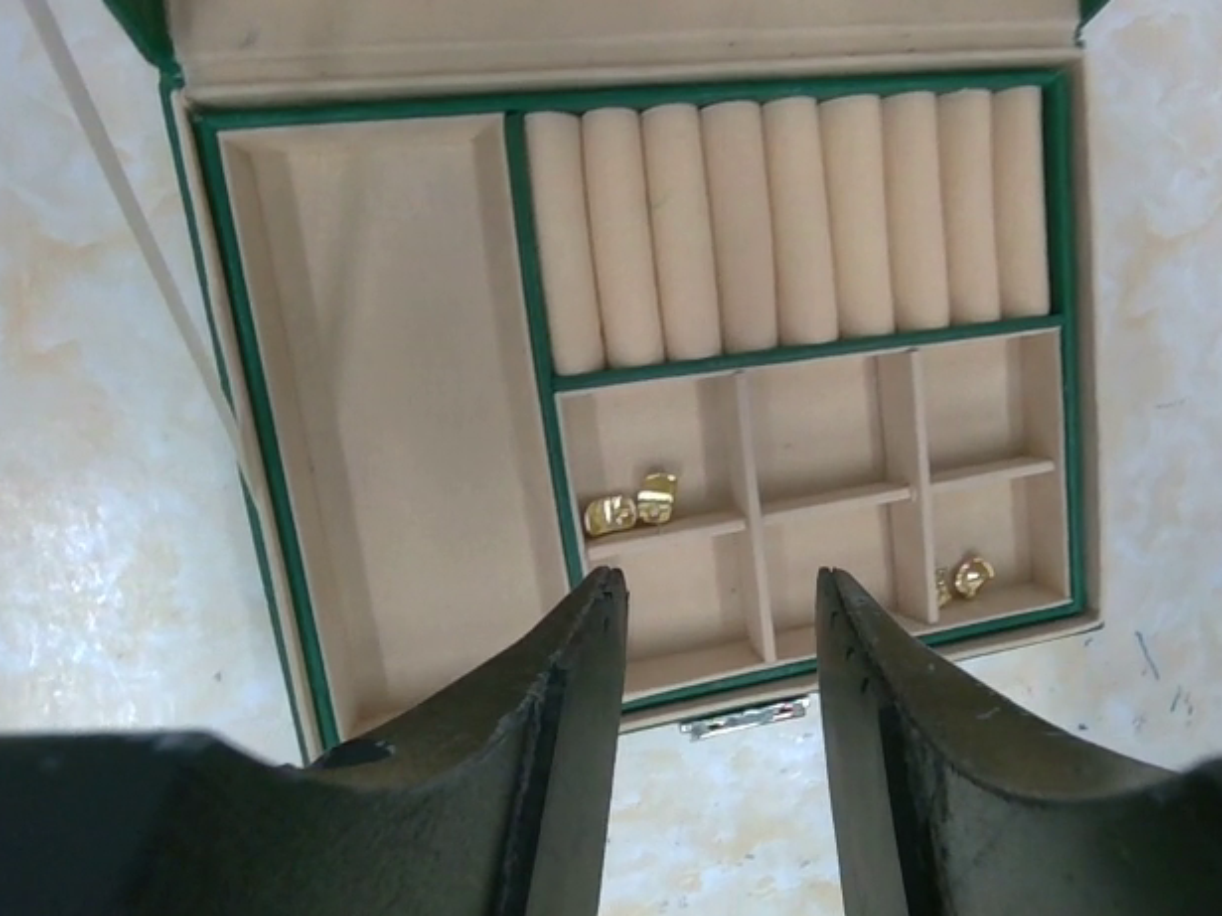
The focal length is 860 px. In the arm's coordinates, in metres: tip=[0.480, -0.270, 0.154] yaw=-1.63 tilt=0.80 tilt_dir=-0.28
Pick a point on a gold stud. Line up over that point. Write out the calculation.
Gold stud: pixel (609, 515)
Where the gripper would land: (654, 526)
Error right in the image: about -0.011 m
Error up in the image: about 0.003 m
Image right, in the arm's axes = (cos(yaw), sin(yaw)) = (cos(-1.63), sin(-1.63)) = (-0.059, -0.998)
Image up, in the arm's axes = (-sin(yaw), cos(yaw)) = (0.998, -0.059)
Move = error right * image right + error up * image up = -0.011 * (-0.059, -0.998) + 0.003 * (0.998, -0.059) = (0.004, 0.011) m
Goal = tip + move = (0.480, -0.270) + (0.004, 0.011) = (0.484, -0.259) m
Distance to move = sqrt(0.004^2 + 0.011^2) = 0.012 m
Already lined up (within 0.02 m)? 0.012 < 0.02, so yes
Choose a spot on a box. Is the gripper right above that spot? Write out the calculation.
Box: pixel (527, 318)
Where the gripper would land: (654, 526)
Error right in the image: about -0.031 m
Error up in the image: about 0.051 m
Image right, in the arm's axes = (cos(yaw), sin(yaw)) = (cos(-1.63), sin(-1.63)) = (-0.059, -0.998)
Image up, in the arm's axes = (-sin(yaw), cos(yaw)) = (0.998, -0.059)
Move = error right * image right + error up * image up = -0.031 * (-0.059, -0.998) + 0.051 * (0.998, -0.059) = (0.053, 0.028) m
Goal = tip + move = (0.480, -0.270) + (0.053, 0.028) = (0.533, -0.242) m
Distance to move = sqrt(0.053^2 + 0.028^2) = 0.060 m
Lined up (within 0.02 m)? 0.060 >= 0.02, so no
